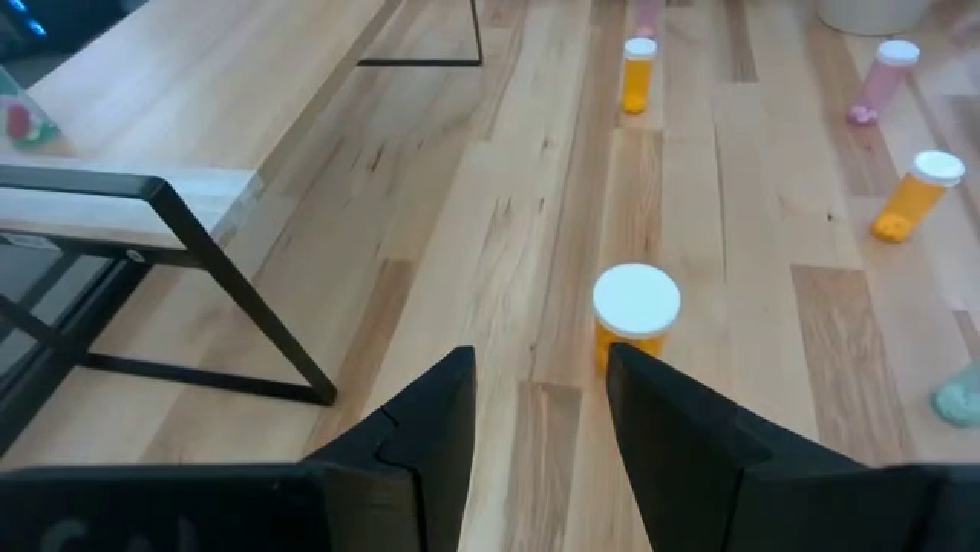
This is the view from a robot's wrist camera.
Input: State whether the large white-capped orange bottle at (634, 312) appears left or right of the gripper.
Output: That's right.
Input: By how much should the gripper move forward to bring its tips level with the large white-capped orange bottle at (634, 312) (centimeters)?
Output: Looks like 13.8 centimeters.
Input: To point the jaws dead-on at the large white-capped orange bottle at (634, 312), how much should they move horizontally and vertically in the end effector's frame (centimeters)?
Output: It's 6.1 centimeters right and 4.7 centimeters down.
